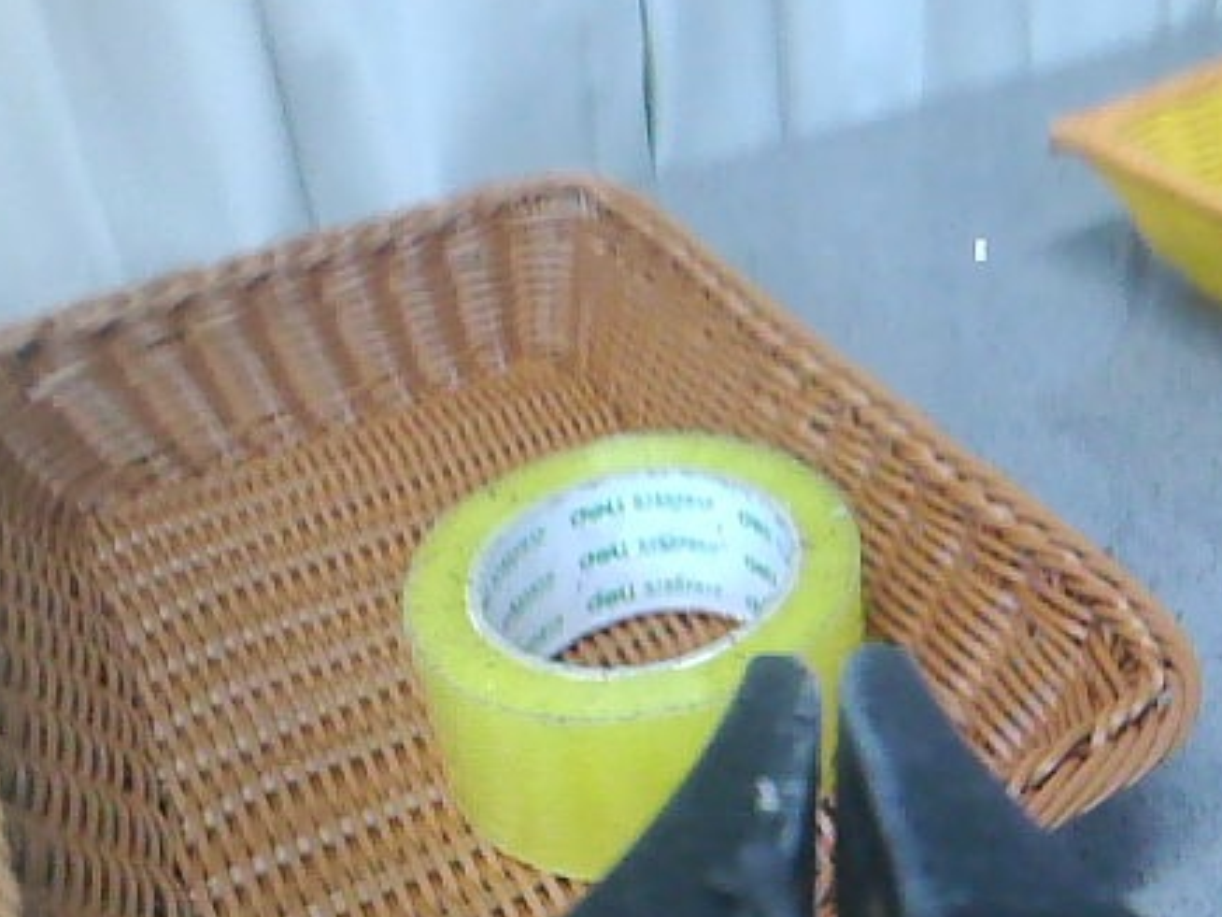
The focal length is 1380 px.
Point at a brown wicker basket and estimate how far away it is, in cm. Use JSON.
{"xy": [208, 870], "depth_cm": 32.7}
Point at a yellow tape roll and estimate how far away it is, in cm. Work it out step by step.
Position in the image: (564, 758)
Edge pixels: (437, 737), (850, 518)
Size in pixels = √((850 − 437)² + (737 − 518)²) = 467 px
Physical size ≈ 10.8 cm
Depth = focal length × physical size ÷ size in pixels = 1380 × 10.8 ÷ 467 = 31.9 cm
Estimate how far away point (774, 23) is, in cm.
69.2
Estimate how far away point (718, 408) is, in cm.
43.4
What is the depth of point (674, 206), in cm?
65.8
